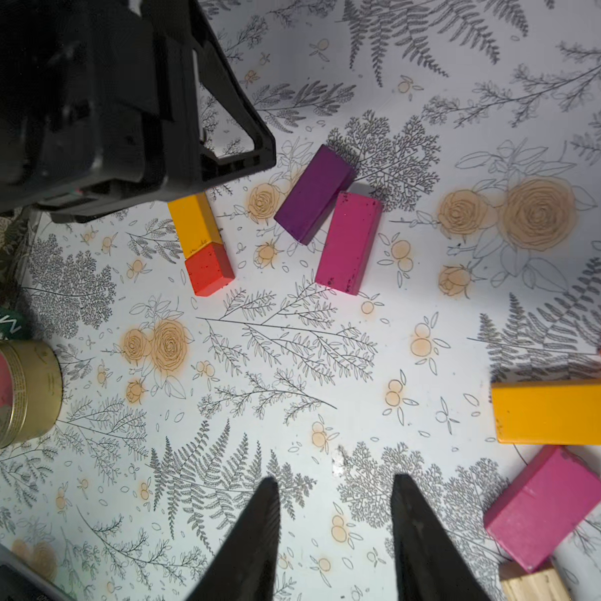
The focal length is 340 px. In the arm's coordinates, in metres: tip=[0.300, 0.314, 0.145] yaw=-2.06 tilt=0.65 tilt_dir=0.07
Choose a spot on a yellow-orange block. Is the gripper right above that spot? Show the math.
Yellow-orange block: pixel (576, 411)
Spot straight below the gripper: (410, 402)
Offset right in the image ≈ 0.086 m
Offset up in the image ≈ 0.004 m
Image right, in the arm's axes = (cos(yaw), sin(yaw)) = (cos(-2.06), sin(-2.06)) = (-0.470, -0.883)
Image up, in the arm's axes = (-sin(yaw), cos(yaw)) = (0.883, -0.470)
Move = offset right * image right + offset up * image up = 0.086 * (-0.470, -0.883) + 0.004 * (0.883, -0.470) = (-0.037, -0.078) m
Target = tip + move = (0.300, 0.314) + (-0.037, -0.078) = (0.263, 0.236) m
Distance to move = sqrt((-0.037)^2 + (-0.078)^2) = 0.086 m
Lined up (within 0.02 m)? 0.086 >= 0.02, so no
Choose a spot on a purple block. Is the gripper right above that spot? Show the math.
Purple block: pixel (329, 174)
Spot straight below the gripper: (410, 402)
Offset right in the image ≈ -0.049 m
Offset up in the image ≈ 0.141 m
Image right, in the arm's axes = (cos(yaw), sin(yaw)) = (cos(-2.06), sin(-2.06)) = (-0.470, -0.883)
Image up, in the arm's axes = (-sin(yaw), cos(yaw)) = (0.883, -0.470)
Move = offset right * image right + offset up * image up = -0.049 * (-0.470, -0.883) + 0.141 * (0.883, -0.470) = (0.148, -0.023) m
Target = tip + move = (0.300, 0.314) + (0.148, -0.023) = (0.448, 0.291) m
Distance to move = sqrt(0.148^2 + (-0.023)^2) = 0.150 m
Lined up (within 0.02 m)? 0.150 >= 0.02, so no
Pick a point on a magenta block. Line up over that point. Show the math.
Magenta block: pixel (556, 491)
Spot straight below the gripper: (410, 402)
Offset right in the image ≈ 0.077 m
Offset up in the image ≈ -0.035 m
Image right, in the arm's axes = (cos(yaw), sin(yaw)) = (cos(-2.06), sin(-2.06)) = (-0.470, -0.883)
Image up, in the arm's axes = (-sin(yaw), cos(yaw)) = (0.883, -0.470)
Move = offset right * image right + offset up * image up = 0.077 * (-0.470, -0.883) + (-0.035) * (0.883, -0.470) = (-0.067, -0.052) m
Target = tip + move = (0.300, 0.314) + (-0.067, -0.052) = (0.233, 0.262) m
Distance to move = sqrt((-0.067)^2 + (-0.052)^2) = 0.085 m
Lined up before moving (within 0.02 m)? 0.085 >= 0.02, so no
